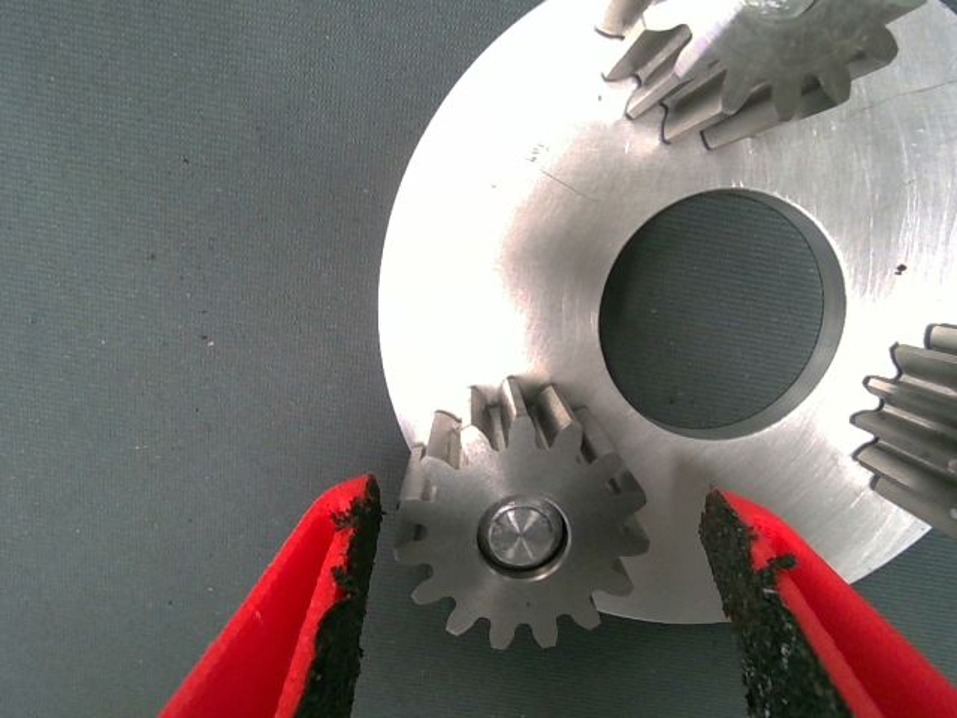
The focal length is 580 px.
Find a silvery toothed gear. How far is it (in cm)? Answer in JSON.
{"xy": [519, 501], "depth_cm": 9.3}
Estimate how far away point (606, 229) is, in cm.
11.2
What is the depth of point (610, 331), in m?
0.121
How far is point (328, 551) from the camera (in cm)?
8.0
